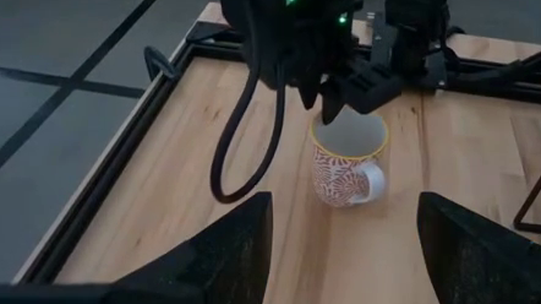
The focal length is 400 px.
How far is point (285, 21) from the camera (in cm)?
30.5
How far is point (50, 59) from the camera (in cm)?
212.0
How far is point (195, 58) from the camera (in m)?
0.690
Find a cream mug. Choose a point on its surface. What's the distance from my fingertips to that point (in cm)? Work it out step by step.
Where the fingertips would meet: pixel (353, 214), depth ≈ 11.0 cm
Cream mug: pixel (350, 182), depth ≈ 43.1 cm
Forward = object depth - fingertip depth = 43.1 - 11.0 = 32.1 cm
Right of the fingertips ≈ 2.7 cm
Down from the fingertips ≈ 2.1 cm
Total distance = √(forward² + right² + down²) = √(32.1² + 2.7² + 2.1²) = 32.3 cm
